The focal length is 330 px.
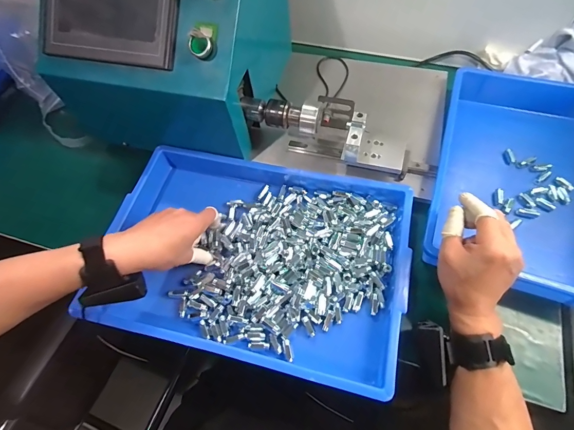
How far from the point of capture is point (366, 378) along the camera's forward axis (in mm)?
417

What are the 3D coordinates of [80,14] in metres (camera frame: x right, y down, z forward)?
(-0.280, -0.273, 0.457)

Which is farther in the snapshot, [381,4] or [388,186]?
[381,4]

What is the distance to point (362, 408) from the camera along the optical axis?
1.796 feet

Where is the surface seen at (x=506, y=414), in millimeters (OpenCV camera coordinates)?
(232, 210, 345)

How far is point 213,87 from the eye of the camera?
43.7cm

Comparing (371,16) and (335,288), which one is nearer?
(335,288)

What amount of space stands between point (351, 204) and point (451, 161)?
0.20m

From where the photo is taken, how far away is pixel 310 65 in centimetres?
65.4

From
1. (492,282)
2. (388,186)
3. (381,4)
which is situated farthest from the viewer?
(381,4)

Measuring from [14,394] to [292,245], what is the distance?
1.726 feet

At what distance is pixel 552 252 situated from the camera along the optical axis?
18.17 inches

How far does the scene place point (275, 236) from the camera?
49.4 cm

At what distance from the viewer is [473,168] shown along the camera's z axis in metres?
0.54

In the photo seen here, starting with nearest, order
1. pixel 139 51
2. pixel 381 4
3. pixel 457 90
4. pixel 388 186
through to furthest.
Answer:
pixel 139 51
pixel 388 186
pixel 457 90
pixel 381 4

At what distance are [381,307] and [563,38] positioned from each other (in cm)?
53.9

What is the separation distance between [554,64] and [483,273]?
0.44 meters

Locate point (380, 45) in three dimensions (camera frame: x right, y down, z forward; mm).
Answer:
(196, -356, 692)

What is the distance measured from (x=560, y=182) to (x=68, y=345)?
0.86 m

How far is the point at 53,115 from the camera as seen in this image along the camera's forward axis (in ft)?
2.21

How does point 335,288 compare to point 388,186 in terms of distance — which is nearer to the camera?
point 335,288

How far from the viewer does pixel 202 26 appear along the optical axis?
42.5 centimetres

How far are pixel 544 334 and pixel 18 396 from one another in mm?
801
